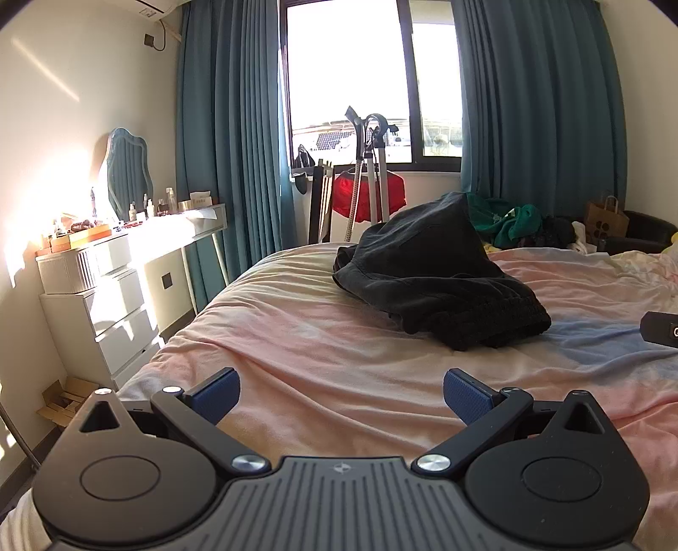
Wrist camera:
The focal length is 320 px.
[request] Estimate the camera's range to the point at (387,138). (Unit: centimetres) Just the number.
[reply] 123.5
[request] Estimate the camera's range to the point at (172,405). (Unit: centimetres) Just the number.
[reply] 8.3
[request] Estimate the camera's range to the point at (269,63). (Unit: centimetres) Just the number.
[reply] 164.7
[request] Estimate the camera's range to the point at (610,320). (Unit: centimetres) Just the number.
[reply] 47.5
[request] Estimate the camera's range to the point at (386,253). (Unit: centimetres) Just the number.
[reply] 58.9
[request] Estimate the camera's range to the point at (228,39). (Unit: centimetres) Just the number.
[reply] 159.7
